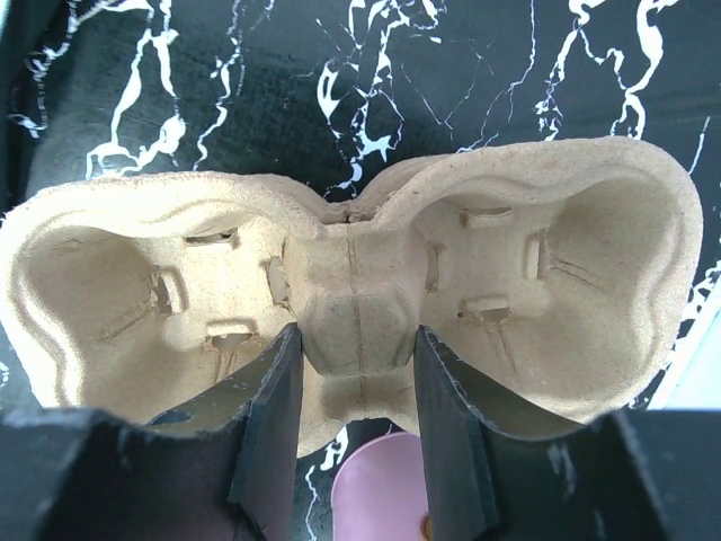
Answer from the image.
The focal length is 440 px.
Question: camera to the carrier at x=350, y=304 longer than camera to the pink cup at x=383, y=490? (yes/no)
Answer: No

Question: Could you check if pixel x=126, y=232 is closer to the camera than 0.3 meters? (yes/no)
Answer: Yes

Question: Find the depth of pixel x=312, y=162. In meters, please.
Answer: 0.250

Question: Work out how far pixel x=255, y=131 is from the camera's viewpoint. In meters, please.
Answer: 0.243

